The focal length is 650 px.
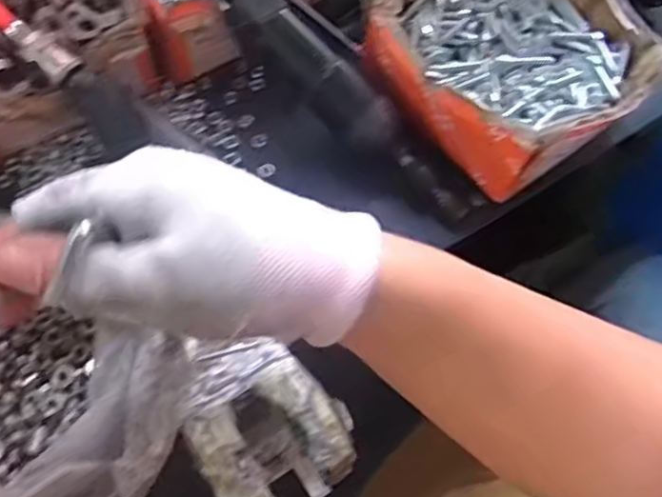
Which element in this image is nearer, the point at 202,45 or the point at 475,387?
the point at 475,387

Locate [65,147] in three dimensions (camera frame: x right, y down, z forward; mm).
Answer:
(-185, -72, 437)

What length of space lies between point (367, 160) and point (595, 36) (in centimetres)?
18.2

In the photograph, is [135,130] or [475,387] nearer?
[475,387]

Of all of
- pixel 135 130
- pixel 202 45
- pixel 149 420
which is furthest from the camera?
pixel 202 45

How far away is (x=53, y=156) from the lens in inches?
17.03

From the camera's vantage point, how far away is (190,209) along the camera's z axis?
0.208 meters

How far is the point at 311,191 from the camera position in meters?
0.463

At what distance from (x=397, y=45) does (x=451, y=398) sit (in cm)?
23.0

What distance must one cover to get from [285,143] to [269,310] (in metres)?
0.254

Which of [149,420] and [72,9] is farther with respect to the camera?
[72,9]

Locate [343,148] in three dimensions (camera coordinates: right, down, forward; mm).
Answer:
(7, -69, 432)

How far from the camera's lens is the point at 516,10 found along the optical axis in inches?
18.91

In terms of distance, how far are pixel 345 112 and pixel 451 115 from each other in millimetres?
67

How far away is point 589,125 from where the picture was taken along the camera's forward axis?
1.275 feet

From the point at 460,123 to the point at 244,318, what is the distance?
0.249m

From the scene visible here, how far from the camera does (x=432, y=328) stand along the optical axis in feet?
0.834

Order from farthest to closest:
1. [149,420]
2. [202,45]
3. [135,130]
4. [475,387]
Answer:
[202,45] > [135,130] > [149,420] > [475,387]

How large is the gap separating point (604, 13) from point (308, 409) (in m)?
0.332

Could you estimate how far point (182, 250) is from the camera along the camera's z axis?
208 millimetres

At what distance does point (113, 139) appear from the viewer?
15.51 inches

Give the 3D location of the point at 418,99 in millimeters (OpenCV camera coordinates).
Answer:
(56, -100, 426)

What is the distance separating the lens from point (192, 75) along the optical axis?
45.1 centimetres
